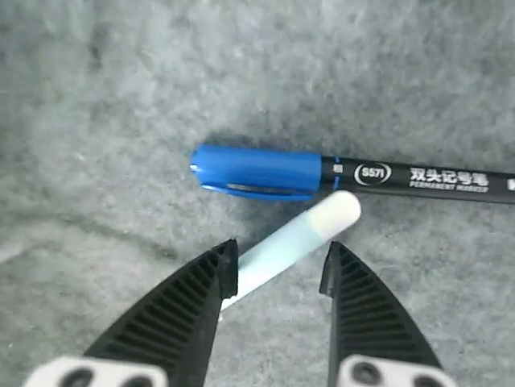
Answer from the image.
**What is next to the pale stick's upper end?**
A black marker with a blue cap.

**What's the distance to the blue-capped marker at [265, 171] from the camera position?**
Around 11.9 cm

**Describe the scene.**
A black marker with a blue cap and a pale, round-ended stick lie on a mottled grey surface. Two black ridged gripper fingers reach in from the bottom of the view, near the stick.

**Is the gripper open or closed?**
The gripper is open, with a gap between its two fingers.

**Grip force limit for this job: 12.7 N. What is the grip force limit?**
12.7 N

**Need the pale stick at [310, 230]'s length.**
Around 5.1 cm

